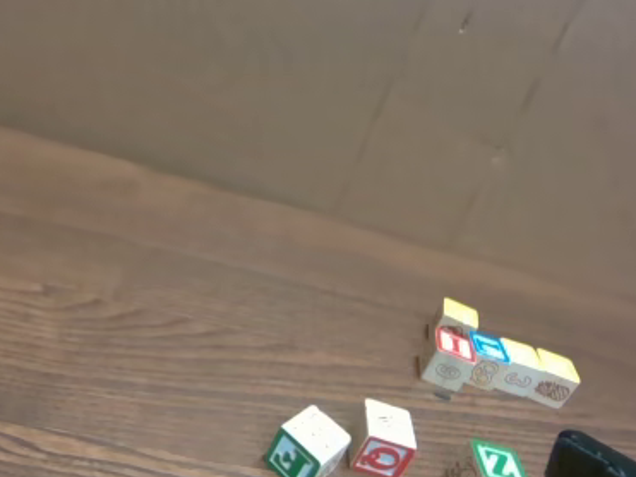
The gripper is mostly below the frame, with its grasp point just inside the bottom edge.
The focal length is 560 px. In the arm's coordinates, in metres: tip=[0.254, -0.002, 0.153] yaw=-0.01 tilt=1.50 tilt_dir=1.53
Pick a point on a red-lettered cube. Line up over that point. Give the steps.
Red-lettered cube: at (383, 457)
Where the gripper would land: below the picture
Offset right in the picture ≈ 0.129 m
Offset up in the picture ≈ 0.152 m
Picture right, in the arm's axes = (cos(yaw), sin(yaw)) = (cos(-0.01), sin(-0.01)) = (1.000, -0.010)
Picture up, in the arm's axes = (-sin(yaw), cos(yaw)) = (0.010, 1.000)
Move = offset right × picture right + offset up × picture up = 0.129 × (1.000, -0.010) + 0.152 × (0.010, 1.000) = (0.131, 0.151) m
Target = tip + move = (0.254, -0.002) + (0.131, 0.151) = (0.385, 0.149) m
Distance to move = √(0.131² + 0.151²) = 0.200 m
Lined up already (within 0.02 m)? 0.200 ≥ 0.02, so no
